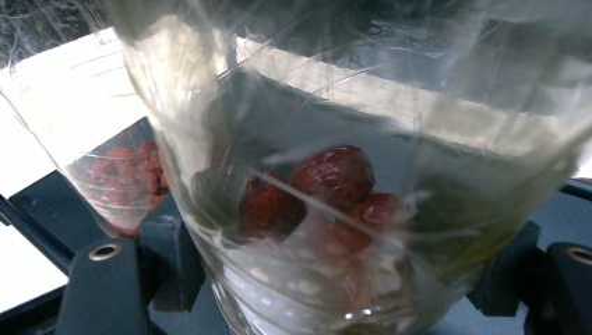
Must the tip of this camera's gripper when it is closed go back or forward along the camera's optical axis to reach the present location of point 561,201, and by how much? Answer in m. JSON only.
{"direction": "forward", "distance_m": 0.070}

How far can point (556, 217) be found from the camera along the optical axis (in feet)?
0.57

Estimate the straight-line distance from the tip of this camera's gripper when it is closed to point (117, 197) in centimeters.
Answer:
7.7

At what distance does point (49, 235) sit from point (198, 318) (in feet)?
0.38

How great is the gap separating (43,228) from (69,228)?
0.045 feet

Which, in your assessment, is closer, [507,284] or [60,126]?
[507,284]

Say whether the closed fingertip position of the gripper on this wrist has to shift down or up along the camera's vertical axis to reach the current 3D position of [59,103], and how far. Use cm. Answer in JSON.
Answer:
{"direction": "up", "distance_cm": 2.6}

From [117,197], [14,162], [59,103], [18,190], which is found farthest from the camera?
[14,162]

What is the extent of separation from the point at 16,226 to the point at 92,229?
0.04m

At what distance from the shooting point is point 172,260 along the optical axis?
6.5 cm

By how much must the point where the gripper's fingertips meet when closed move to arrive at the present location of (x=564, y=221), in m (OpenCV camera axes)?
(0.146, 0.025, 0.060)

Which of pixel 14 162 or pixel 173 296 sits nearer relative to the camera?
pixel 173 296

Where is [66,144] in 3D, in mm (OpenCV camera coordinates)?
(-77, -8, 101)

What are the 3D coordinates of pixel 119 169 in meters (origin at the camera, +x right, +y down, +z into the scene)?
(-0.064, 0.001, 0.109)

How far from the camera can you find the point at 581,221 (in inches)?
6.81

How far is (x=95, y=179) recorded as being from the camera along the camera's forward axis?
0.11 meters

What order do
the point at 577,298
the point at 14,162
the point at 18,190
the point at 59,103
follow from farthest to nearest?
the point at 14,162 → the point at 18,190 → the point at 59,103 → the point at 577,298

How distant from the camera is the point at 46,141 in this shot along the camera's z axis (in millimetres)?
101

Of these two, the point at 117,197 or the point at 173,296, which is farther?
the point at 117,197

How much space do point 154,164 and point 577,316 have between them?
11.1 centimetres

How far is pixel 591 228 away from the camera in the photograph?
0.558 feet

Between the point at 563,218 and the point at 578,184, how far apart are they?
0.03m

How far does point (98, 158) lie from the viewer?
105 millimetres

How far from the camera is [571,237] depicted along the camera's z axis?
0.17 metres

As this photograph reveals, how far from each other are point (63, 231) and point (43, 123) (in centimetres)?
9.6

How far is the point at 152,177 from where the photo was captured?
10.1 cm

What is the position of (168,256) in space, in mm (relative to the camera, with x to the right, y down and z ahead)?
(-27, 19, 65)
